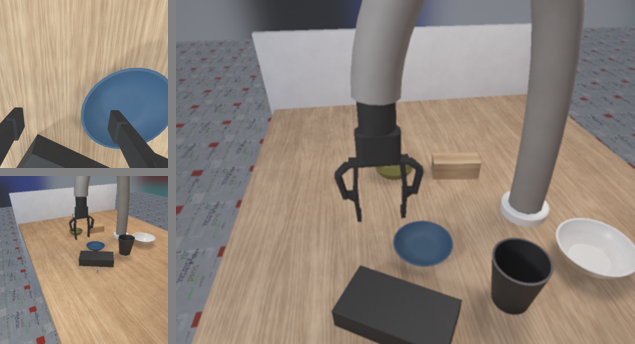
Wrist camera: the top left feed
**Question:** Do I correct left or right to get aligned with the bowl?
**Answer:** Right

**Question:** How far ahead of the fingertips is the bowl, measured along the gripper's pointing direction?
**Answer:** ~6.4 cm

